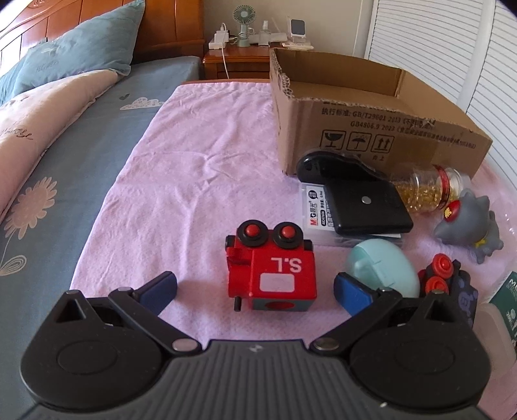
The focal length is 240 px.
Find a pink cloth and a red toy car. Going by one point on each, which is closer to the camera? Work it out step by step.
Pink cloth: pixel (202, 172), depth ≈ 21.8 cm
Red toy car: pixel (271, 268), depth ≈ 12.7 cm
Comparison: 12.7 < 21.8
Closer to the camera: red toy car
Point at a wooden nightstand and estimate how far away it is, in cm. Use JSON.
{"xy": [250, 61], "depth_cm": 74.6}
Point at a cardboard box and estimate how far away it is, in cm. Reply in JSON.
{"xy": [342, 104], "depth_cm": 15.6}
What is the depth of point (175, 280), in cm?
14.1
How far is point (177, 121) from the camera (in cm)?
28.4
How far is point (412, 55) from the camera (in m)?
0.636
